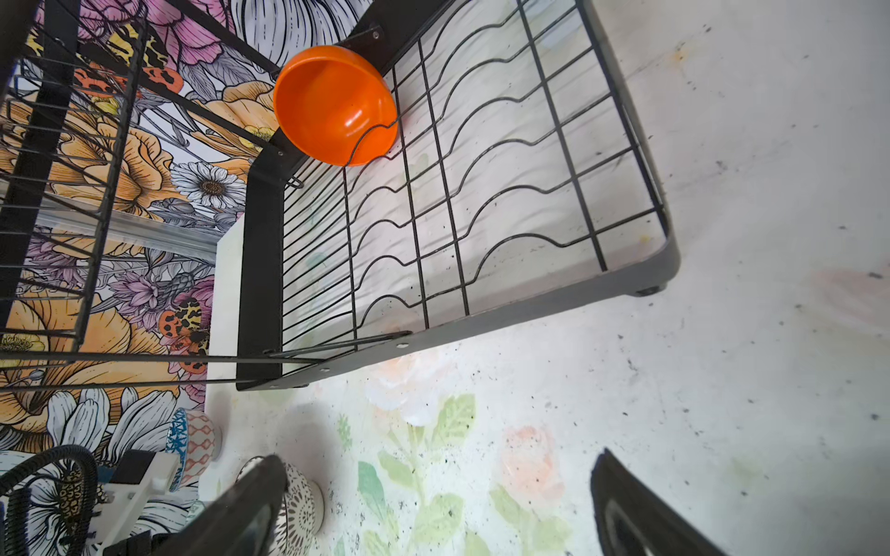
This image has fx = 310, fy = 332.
Right now, the orange bowl near column 332, row 99 is 32.2 cm from the gripper tips.
